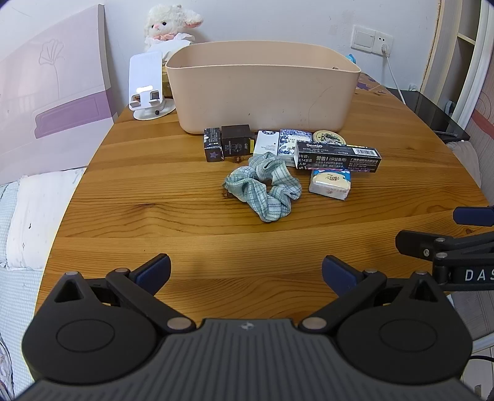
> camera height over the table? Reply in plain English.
The lens's height over the table is 201 mm.
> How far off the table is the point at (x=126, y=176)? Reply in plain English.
Measured up from the table, the point at (x=126, y=176) is at 0 mm.
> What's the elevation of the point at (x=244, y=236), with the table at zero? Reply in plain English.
The point at (x=244, y=236) is 0 mm above the table.
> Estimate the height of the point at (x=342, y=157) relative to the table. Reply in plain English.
Measured up from the table, the point at (x=342, y=157) is at 42 mm.
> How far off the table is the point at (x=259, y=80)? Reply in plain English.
The point at (x=259, y=80) is 99 mm above the table.
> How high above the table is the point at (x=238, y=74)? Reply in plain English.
The point at (x=238, y=74) is 108 mm above the table.
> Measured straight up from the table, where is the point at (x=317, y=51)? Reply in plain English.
The point at (x=317, y=51) is 109 mm above the table.
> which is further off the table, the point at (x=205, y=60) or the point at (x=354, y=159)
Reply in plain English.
The one that's higher is the point at (x=205, y=60).
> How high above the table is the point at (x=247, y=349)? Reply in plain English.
The point at (x=247, y=349) is 139 mm above the table.
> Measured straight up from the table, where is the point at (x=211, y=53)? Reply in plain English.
Relative to the table, the height of the point at (x=211, y=53) is 97 mm.
